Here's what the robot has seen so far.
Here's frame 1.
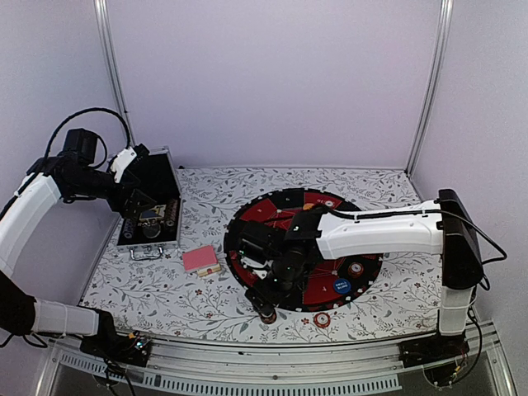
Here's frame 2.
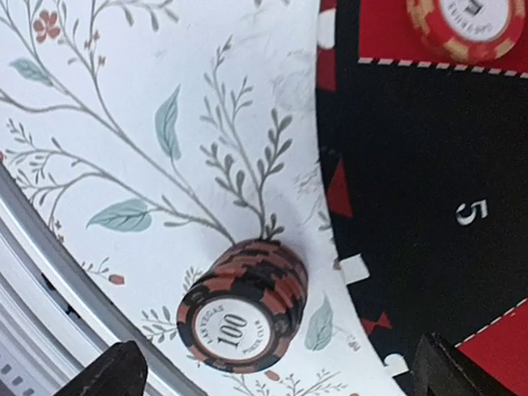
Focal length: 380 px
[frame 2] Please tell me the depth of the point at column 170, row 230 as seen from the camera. 0.156 m.
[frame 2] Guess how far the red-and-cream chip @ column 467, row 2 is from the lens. 0.099 m.
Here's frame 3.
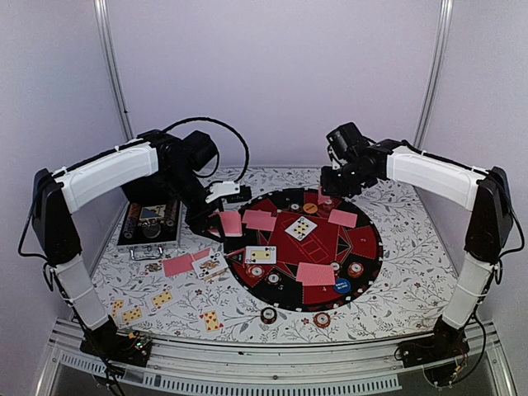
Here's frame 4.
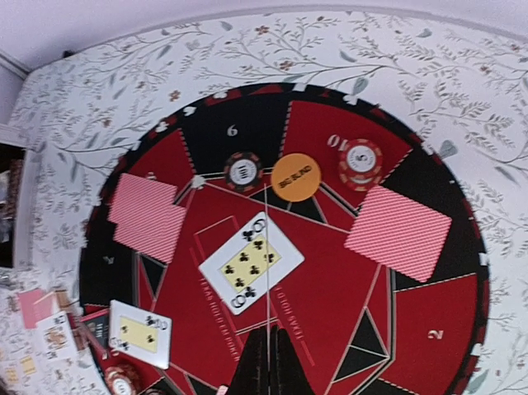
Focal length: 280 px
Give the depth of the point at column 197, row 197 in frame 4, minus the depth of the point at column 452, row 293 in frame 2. 0.146 m.
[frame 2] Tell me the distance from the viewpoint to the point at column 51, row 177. 0.156 m.
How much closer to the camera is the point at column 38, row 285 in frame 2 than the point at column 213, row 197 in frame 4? 0.116 m.
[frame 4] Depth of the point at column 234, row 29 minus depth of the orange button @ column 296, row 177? 0.071 m.
